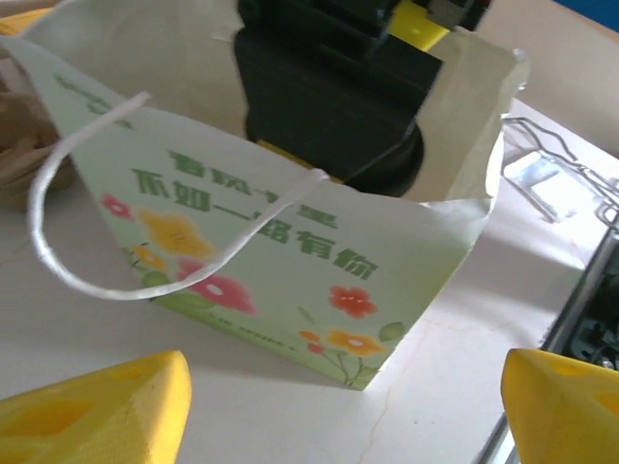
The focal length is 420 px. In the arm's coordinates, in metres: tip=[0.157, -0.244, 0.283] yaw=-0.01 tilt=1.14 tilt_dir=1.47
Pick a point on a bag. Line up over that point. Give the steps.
Bag: pixel (265, 249)
Going straight down, the gripper lands: below the picture
Offset right in the picture ~ -0.026 m
Offset up in the picture ~ 0.092 m
Picture right, in the arm's axes = (cos(yaw), sin(yaw)) = (cos(-0.01), sin(-0.01)) = (1.000, -0.010)
Picture up, in the arm's axes = (-sin(yaw), cos(yaw)) = (0.010, 1.000)
Move = offset right * picture right + offset up * picture up = -0.026 * (1.000, -0.010) + 0.092 * (0.010, 1.000) = (-0.025, 0.092) m
Goal = tip + move = (0.157, -0.244) + (-0.025, 0.092) = (0.132, -0.152) m
Distance to move = sqrt((-0.025)**2 + 0.092**2) = 0.095 m
Lined up already (within 0.02 m)? 0.095 >= 0.02, so no
